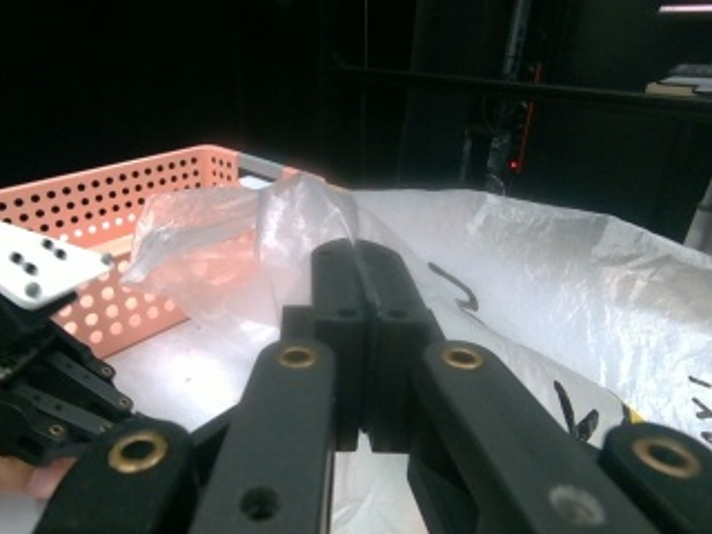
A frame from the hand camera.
Input: Please report the distance between the lens and the spot at pixel x=403, y=132.
Options: 0.69 metres | 1.50 metres | 0.32 metres | 0.15 metres
Output: 1.50 metres
Input: camera to the spot at pixel x=530, y=450 distance pls
Options: 0.06 metres | 0.10 metres
Output: 0.06 metres
Input: Say the depth of the spot at pixel x=510, y=74.
Options: 0.74 metres | 1.97 metres | 1.21 metres | 3.20 metres
Output: 1.97 metres
Input: What is the depth value of the spot at pixel x=32, y=83?
Options: 0.59 metres | 0.95 metres
Output: 0.95 metres
Input: At what distance from the camera does the spot at pixel x=310, y=85 appear?
Options: 1.46 metres | 2.42 metres | 6.66 metres | 4.02 metres
Output: 1.46 metres
Input: What's the depth of the spot at pixel x=601, y=154 in this frame?
Options: 1.75 metres | 3.62 metres
Output: 1.75 metres
Input: What's the distance from my viewpoint to the spot at pixel x=379, y=123?
Options: 1.53 metres | 0.41 metres | 0.79 metres
Output: 1.53 metres
Input: Say how far the spot at pixel x=403, y=132 is from the spot at pixel x=32, y=83.
Options: 0.46 metres | 0.99 metres
Output: 0.99 metres
